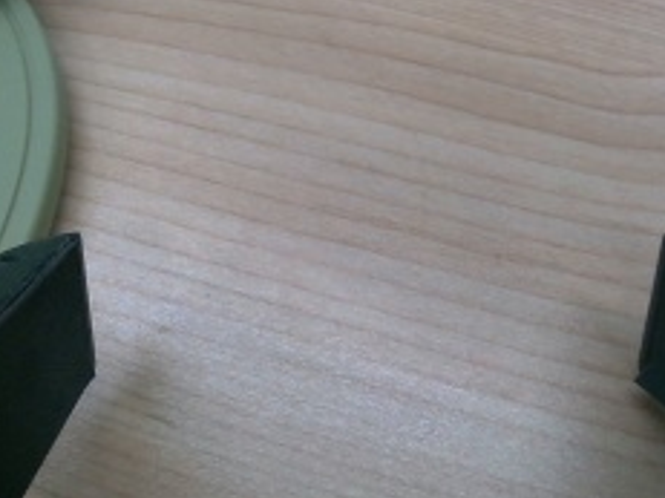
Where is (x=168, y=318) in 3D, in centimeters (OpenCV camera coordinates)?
(-2.9, 1.2, 10.9)

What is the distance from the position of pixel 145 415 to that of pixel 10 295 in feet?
0.14

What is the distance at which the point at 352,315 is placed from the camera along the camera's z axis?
0.11 meters

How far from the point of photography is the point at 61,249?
7.8 cm

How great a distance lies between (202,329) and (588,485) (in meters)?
0.07

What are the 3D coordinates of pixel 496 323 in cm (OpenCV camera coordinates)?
(2.8, 1.3, 10.8)

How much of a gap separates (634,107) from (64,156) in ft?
0.37

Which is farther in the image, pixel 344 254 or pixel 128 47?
pixel 128 47

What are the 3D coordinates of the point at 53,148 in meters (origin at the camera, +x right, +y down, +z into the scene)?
(-0.052, -0.019, 0.114)

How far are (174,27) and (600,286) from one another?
4.09 inches

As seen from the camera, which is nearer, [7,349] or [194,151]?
[7,349]

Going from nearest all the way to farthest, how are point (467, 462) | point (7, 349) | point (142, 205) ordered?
point (7, 349), point (467, 462), point (142, 205)

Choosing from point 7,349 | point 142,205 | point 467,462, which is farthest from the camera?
point 142,205

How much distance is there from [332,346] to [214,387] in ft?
0.07

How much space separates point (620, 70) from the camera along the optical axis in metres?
0.13

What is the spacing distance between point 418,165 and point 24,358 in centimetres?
7.9

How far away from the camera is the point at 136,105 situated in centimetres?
12.9

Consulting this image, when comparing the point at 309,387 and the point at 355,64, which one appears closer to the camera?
the point at 309,387

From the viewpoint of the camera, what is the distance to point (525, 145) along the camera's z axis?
4.84 inches

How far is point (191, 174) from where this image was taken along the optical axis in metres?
0.12

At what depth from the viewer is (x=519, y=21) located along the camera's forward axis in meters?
0.14

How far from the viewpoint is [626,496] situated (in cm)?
9.6

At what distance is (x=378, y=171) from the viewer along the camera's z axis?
4.77 inches
